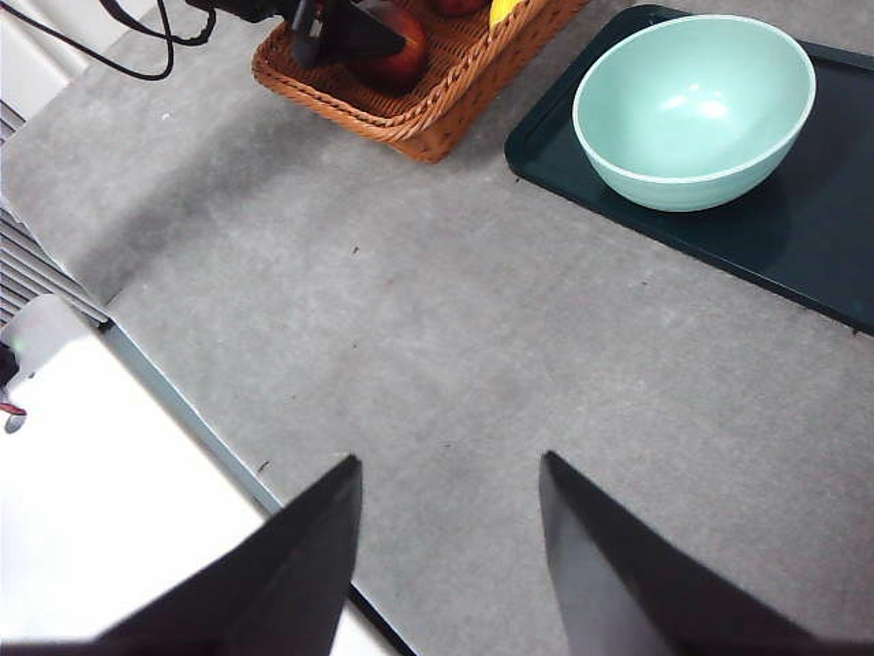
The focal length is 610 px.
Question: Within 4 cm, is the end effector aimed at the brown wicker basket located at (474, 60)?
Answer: no

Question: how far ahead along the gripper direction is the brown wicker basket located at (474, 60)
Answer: 32.5 cm

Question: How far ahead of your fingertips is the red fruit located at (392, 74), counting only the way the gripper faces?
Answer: 39.2 cm

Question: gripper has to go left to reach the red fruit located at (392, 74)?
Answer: yes

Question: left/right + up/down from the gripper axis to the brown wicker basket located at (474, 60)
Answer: 1.7 cm right / 8.7 cm up

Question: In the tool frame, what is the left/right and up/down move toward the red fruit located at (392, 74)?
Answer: 4.1 cm left / 8.0 cm up

